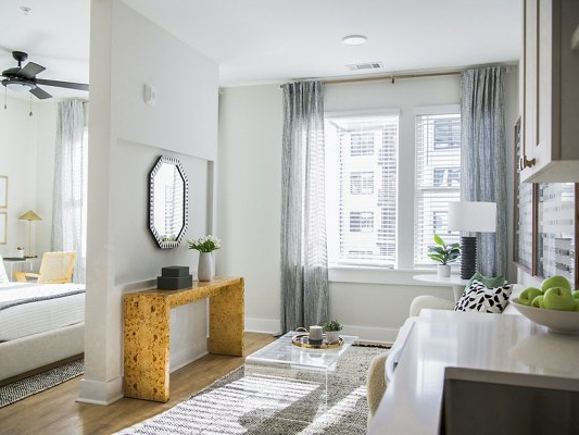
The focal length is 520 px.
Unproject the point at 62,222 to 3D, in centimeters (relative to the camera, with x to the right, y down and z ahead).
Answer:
(-289, 6, 656)

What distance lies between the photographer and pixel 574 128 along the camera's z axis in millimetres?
1298

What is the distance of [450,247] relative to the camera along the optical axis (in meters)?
5.12

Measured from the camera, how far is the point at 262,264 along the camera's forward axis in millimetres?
5737

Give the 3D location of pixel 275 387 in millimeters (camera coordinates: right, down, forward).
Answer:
(-102, 1220, 3727)

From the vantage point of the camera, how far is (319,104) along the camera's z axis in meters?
5.45

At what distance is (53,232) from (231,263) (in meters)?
2.50

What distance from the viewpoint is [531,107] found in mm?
1662

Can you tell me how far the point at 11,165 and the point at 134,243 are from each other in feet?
12.0

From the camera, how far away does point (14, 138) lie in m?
6.53

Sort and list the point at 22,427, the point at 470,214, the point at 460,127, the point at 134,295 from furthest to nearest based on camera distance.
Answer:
the point at 460,127, the point at 470,214, the point at 134,295, the point at 22,427

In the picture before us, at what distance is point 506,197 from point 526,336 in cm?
352

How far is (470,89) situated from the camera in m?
5.00

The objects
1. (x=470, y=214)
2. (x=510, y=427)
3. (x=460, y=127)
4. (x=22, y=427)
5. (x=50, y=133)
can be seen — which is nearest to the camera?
(x=510, y=427)

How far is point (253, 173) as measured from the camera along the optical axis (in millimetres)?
5763

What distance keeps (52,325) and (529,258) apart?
3.78 meters

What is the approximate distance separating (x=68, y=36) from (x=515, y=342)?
419cm

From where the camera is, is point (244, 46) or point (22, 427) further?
point (244, 46)

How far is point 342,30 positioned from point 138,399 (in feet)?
10.3

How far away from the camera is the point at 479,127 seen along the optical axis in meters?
4.96

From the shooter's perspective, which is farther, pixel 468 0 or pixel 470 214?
pixel 470 214

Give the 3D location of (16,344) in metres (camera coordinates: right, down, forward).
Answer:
(-2.01, 0.93, 3.79)

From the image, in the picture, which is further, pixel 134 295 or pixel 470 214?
pixel 470 214
